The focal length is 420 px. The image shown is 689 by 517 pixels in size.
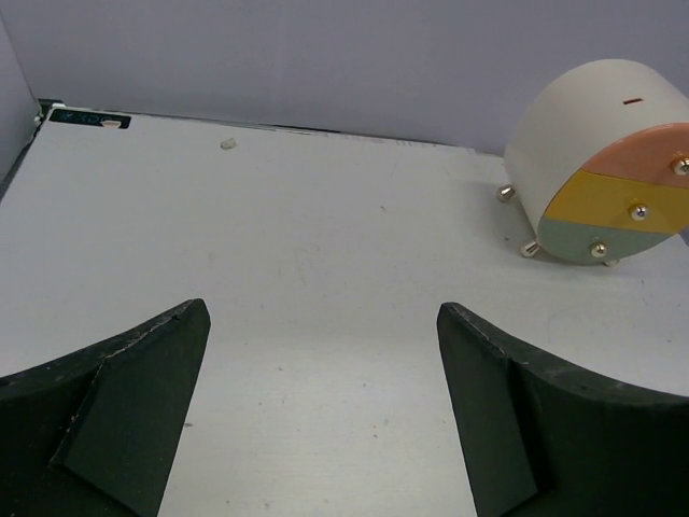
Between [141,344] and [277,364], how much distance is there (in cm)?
37.3

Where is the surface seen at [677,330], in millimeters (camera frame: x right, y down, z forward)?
(508, 100, 622)

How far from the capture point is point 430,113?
2.566 ft

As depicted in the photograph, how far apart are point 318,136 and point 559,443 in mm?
721

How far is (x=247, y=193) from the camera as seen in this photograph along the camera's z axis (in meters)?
0.617

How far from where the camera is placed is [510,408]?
0.088 metres

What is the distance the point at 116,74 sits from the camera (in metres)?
0.658

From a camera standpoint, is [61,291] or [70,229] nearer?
[61,291]

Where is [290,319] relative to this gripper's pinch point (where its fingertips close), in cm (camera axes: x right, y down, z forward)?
(-4.9, 5.0, 35.2)

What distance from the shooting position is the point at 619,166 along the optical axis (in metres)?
0.500

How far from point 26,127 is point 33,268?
299mm

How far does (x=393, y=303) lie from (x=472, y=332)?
437mm

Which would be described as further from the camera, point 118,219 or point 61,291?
point 118,219

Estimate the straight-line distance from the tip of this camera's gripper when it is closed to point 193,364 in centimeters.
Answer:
4.6

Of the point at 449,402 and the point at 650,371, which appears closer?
the point at 449,402

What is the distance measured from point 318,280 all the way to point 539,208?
32.1cm

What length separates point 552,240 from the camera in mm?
602

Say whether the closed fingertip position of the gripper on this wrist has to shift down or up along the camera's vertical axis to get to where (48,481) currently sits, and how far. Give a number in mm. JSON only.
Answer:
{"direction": "down", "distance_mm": 20}

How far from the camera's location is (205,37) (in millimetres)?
634

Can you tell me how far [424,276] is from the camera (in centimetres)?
58.8

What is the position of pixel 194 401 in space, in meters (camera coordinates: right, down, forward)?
(-0.142, 0.138, 0.421)

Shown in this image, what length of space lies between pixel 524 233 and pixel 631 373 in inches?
9.91

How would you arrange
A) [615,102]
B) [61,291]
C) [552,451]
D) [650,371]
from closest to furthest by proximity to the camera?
[552,451] → [61,291] → [615,102] → [650,371]

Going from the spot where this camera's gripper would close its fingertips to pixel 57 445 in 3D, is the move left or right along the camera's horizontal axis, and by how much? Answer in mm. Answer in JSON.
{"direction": "left", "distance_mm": 42}

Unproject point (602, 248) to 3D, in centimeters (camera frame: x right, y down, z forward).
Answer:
(38.5, -2.1, 60.7)

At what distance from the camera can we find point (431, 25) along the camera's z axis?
0.656 m

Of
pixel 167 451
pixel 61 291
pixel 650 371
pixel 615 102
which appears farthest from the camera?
pixel 650 371
